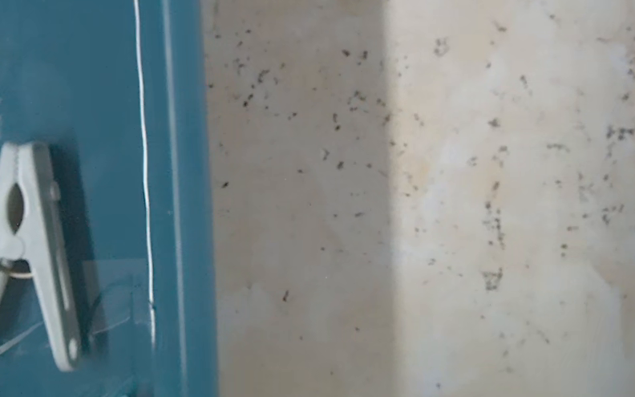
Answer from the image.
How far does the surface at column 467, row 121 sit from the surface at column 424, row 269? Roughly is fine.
approx. 0.04 m

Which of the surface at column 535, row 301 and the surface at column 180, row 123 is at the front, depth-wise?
the surface at column 180, row 123

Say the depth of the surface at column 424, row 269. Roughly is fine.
approx. 0.16 m

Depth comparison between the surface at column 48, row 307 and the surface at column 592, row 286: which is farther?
the surface at column 592, row 286

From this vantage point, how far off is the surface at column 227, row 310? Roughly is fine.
approx. 0.15 m

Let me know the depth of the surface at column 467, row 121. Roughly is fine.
approx. 0.15 m

